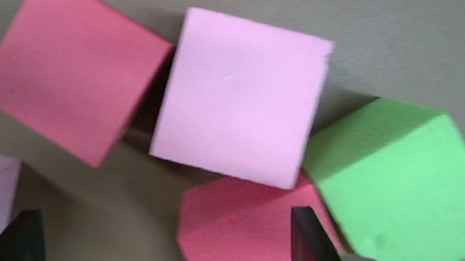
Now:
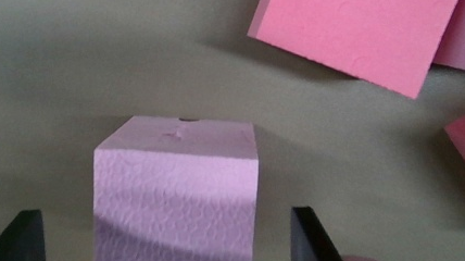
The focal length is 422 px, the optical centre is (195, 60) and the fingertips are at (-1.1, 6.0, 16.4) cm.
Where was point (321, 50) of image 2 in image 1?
[24, 113]
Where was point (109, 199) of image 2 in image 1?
out of view
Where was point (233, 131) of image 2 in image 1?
out of view
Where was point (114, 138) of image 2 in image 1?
out of view
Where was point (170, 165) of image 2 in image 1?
out of view
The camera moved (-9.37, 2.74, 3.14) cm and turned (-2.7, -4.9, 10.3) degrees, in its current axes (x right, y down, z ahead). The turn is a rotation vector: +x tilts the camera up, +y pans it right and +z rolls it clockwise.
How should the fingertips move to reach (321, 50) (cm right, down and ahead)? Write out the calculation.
Same point in image 1: (24, 113)
Lens distortion: small
With the camera's turn undone = (24, 113) rotated by (2.7, 4.9, -10.3) degrees = (75, 117)
Disparity in x = 75 - 321 = -246 px
Pixels from centre = 75 - 195 = -120 px
Depth = (focal length × move right - pixels from centre × move ahead) / disparity = (422 × (-9.37) - (-120) × 3.14) / (-246) = (-3954.14 - (-376.8)) / (-246) = -3577.34 / (-246) = 14.5 cm
Right of the camera = (x - centre x) × depth / focal length = (321 - 195) × 14.5 / 422 = 4.3 cm
Down from the camera = (y - centre y) × depth / focal length = (50 - 60) × 14.5 / 422 = -0.3 cm
From the fingertips = (right, down, depth) - fingertips = (4.3, -0.3, 14.5) - (-1.1, 6.0, 16.4) = (5.4, -6.3, -1.9) cm
Between the fingers? no
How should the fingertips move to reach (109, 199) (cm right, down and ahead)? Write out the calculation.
Same point in image 1: out of view, so can't triangulate
Estimated depth ≈ 15.4 cm
Right of the camera = (x - centre x) × depth / focal length = (109 - 195) × 15.4 / 422 = -3.1 cm
Down from the camera = (y - centre y) × depth / focal length = (199 - 60) × 15.4 / 422 = 5.1 cm
From the fingertips = (right, down, depth) - fingertips = (-3.1, 5.1, 15.4) - (-1.1, 6.0, 16.4) = (-2.0, -0.9, -1.0) cm
Between the fingers? maybe
